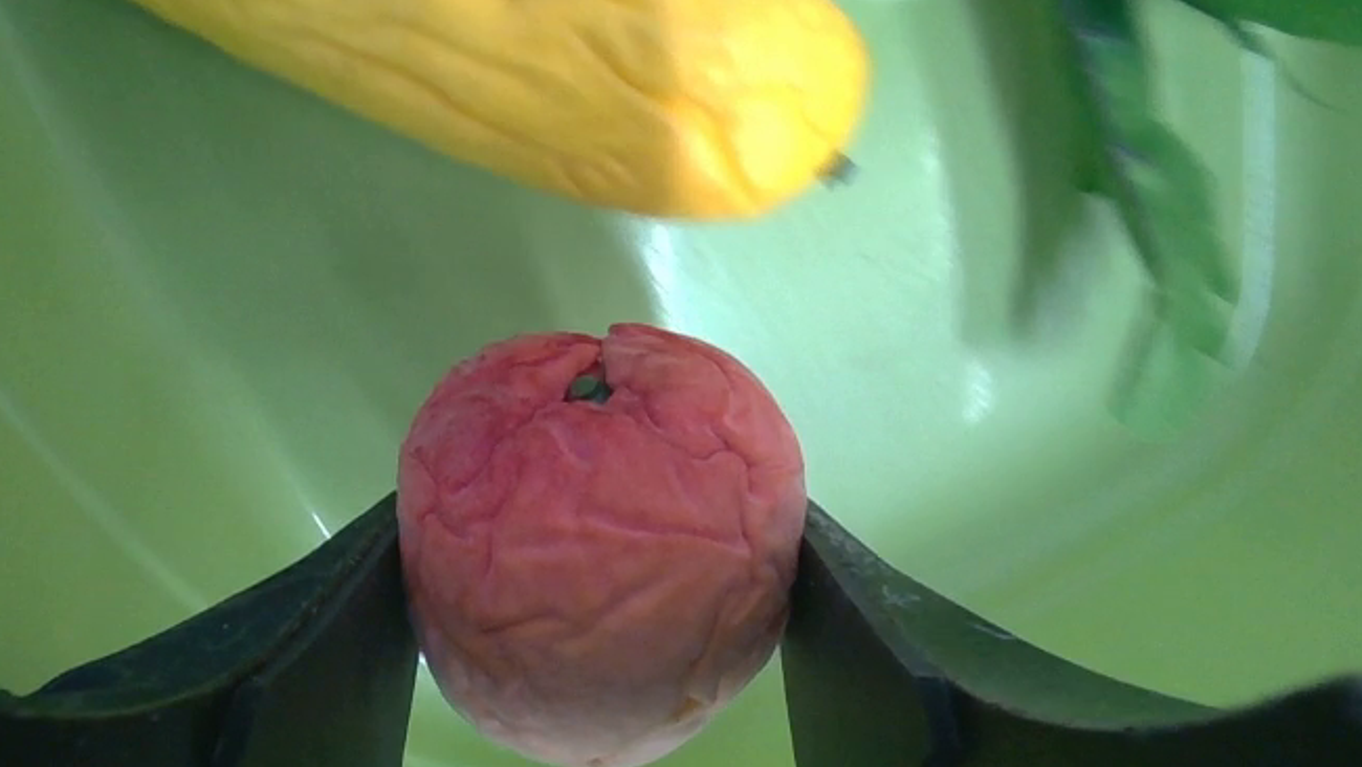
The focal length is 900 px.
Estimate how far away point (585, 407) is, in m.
0.111
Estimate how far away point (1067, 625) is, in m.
0.199
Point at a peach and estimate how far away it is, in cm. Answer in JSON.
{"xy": [598, 516], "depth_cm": 10.5}
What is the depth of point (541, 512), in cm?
10.5
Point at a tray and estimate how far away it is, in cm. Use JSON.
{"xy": [36, 369], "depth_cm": 14.5}
